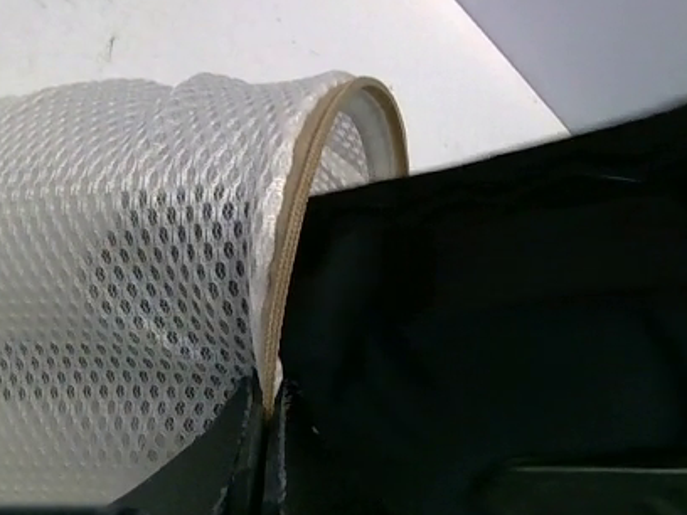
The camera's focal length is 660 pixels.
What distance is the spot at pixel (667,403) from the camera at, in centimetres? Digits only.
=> 13.8
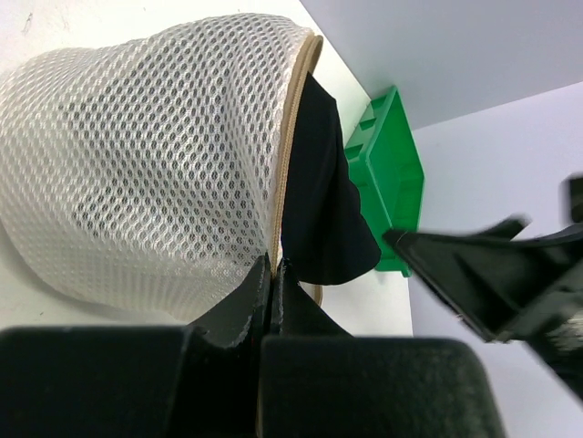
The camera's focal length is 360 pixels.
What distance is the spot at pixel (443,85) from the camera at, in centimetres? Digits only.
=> 78.2
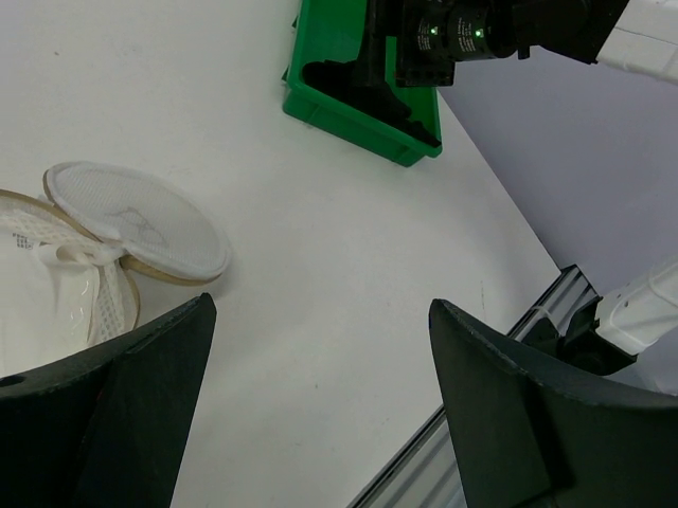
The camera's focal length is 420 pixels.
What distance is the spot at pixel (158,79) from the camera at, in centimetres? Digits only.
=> 48.3
